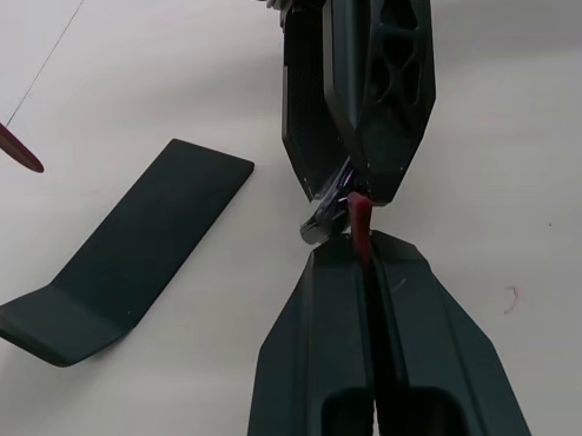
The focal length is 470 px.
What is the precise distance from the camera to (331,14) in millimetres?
95

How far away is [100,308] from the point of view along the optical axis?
204 millimetres

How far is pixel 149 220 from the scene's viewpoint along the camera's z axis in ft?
0.740

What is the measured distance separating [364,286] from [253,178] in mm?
148

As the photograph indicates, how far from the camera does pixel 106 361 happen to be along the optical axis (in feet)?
0.622

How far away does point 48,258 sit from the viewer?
0.776 ft

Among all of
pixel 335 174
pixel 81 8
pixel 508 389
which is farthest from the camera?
pixel 81 8

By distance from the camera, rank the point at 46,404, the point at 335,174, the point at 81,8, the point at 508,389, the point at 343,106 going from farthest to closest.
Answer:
the point at 81,8 → the point at 46,404 → the point at 335,174 → the point at 343,106 → the point at 508,389

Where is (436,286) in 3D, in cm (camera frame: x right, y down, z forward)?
(2.3, 1.1, 7.3)

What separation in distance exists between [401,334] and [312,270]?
0.020 meters

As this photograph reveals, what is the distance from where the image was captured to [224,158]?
9.17 inches

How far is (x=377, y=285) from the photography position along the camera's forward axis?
0.247 feet

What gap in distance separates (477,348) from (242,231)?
0.494 feet

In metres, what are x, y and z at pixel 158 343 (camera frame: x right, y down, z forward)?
(-0.052, 0.049, 0.187)

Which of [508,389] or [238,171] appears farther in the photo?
[238,171]

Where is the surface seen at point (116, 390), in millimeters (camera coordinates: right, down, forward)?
(-66, 65, 181)

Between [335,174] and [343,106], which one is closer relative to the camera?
[343,106]

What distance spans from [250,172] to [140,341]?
0.290 feet

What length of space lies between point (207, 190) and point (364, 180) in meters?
0.138

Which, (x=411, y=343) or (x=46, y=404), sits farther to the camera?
(x=46, y=404)

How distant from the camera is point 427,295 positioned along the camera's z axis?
0.233 ft

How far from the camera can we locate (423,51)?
0.099 meters
